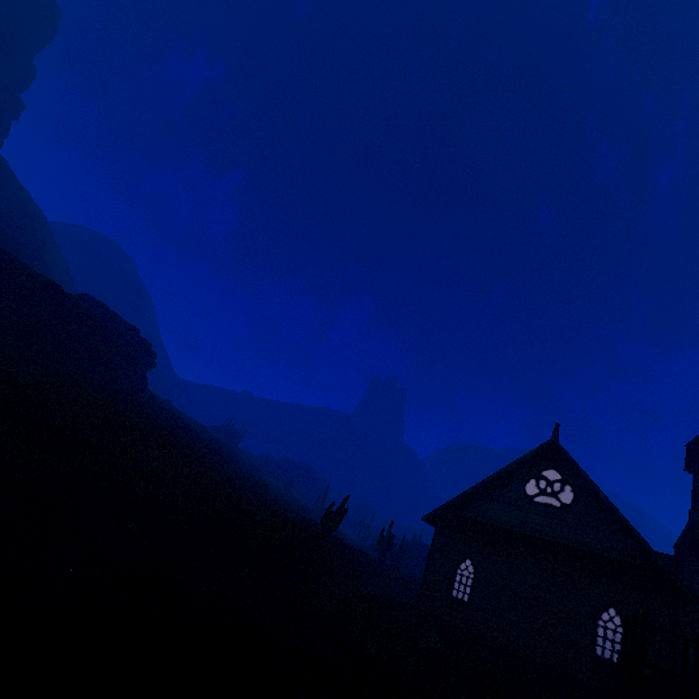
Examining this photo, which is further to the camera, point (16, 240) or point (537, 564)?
point (16, 240)

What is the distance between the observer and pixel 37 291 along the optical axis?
1217 inches

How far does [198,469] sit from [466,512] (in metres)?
14.7

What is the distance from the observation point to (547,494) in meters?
19.4

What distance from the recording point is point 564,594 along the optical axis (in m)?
17.0

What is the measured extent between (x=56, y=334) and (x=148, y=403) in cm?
953

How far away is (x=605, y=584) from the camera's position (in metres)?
16.5

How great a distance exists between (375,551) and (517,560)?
36326mm

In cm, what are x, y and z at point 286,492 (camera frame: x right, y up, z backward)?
(-935, -2115, -6009)

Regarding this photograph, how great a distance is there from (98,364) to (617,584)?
35888 millimetres

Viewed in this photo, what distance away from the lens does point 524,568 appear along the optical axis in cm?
1833

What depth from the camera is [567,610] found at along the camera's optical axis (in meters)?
16.7

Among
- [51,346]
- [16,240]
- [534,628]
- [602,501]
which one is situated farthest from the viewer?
[16,240]

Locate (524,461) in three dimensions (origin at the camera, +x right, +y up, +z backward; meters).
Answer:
(8.58, -5.57, -20.30)

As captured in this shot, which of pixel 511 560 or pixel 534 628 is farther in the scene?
pixel 511 560

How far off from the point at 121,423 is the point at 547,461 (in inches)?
846

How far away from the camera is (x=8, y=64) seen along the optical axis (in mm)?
57183

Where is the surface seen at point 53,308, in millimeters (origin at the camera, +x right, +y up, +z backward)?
(-22791, 3042, -32461)

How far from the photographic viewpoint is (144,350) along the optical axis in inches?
1680

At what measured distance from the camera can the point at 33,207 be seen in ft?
190

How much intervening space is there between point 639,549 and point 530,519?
168 inches

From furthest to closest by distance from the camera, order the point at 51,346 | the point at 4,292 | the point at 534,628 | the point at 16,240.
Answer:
the point at 16,240
the point at 4,292
the point at 51,346
the point at 534,628
